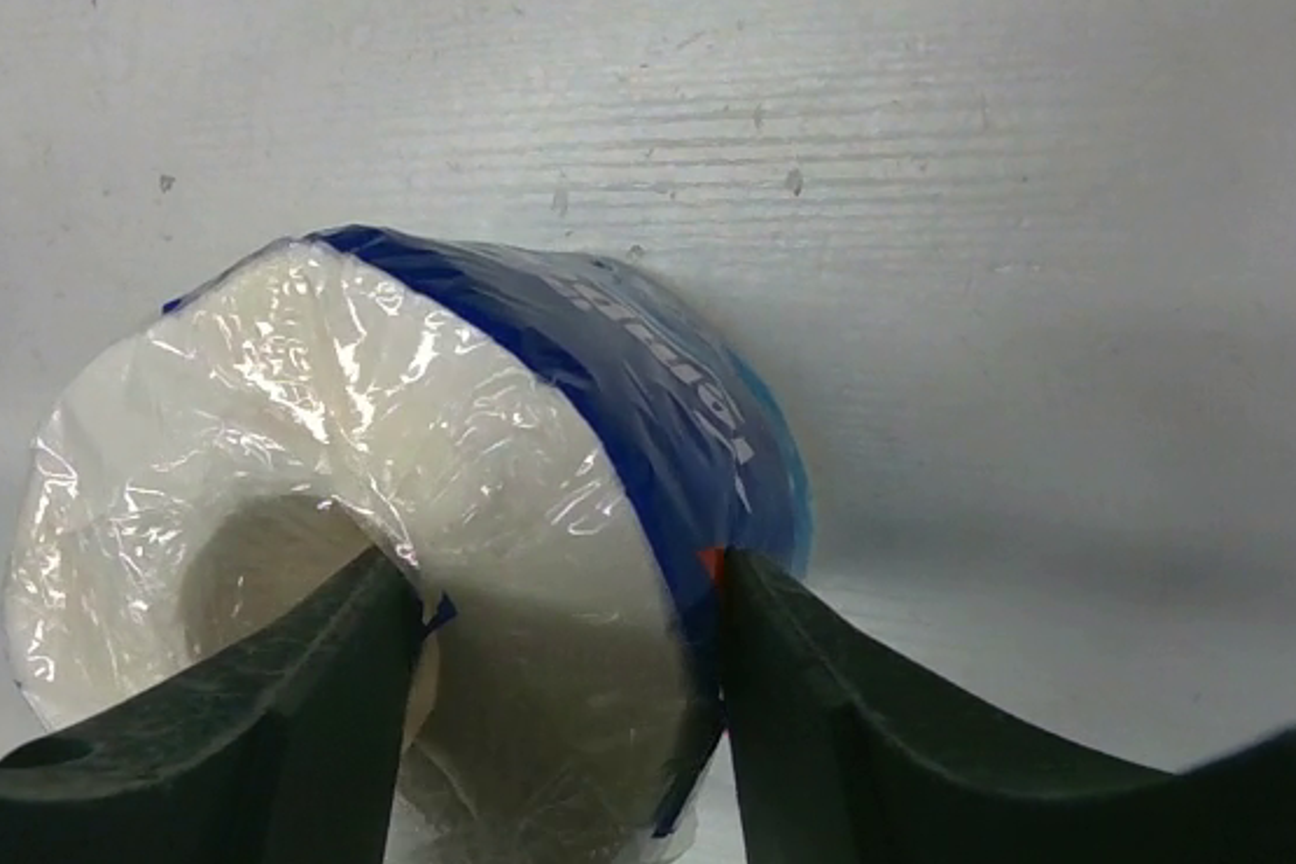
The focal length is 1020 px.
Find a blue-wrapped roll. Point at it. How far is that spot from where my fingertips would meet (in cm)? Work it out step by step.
Where the fingertips would meet: pixel (565, 562), depth ≈ 14.9 cm
Blue-wrapped roll: pixel (374, 463), depth ≈ 13.0 cm
Ahead = object depth - fingertip depth = 13.0 - 14.9 = -1.9 cm
Right of the fingertips ≈ -2.4 cm
Down from the fingertips ≈ -1.5 cm
Total distance = √(ahead² + right² + down²) = √((-1.9)² + (-2.4)² + (-1.5)²) = 3.4 cm
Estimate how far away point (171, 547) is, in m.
0.14
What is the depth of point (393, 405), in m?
0.13
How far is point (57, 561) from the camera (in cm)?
14.7
